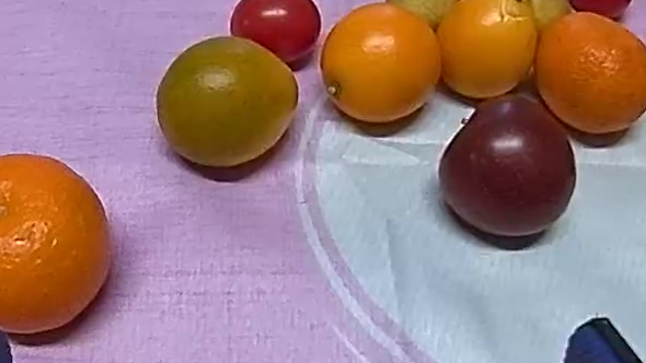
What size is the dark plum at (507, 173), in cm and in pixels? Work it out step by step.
True size ≈ 3.8 cm
Edges: (467, 228), (551, 117)
Apparent size = √((551 - 467)² + (228 - 117)²) = 139 px
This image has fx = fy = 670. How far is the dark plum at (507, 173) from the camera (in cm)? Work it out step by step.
Distance from the camera = focal length · true size / apparent size = 670 · 3.8 / 139 = 18.3 cm
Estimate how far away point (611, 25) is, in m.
0.207
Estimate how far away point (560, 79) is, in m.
0.204
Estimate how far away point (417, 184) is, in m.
0.200
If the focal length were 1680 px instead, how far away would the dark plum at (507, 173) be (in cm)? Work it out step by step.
Distance from the camera = focal length · true size / apparent size = 1680 · 3.8 / 139 = 45.9 cm
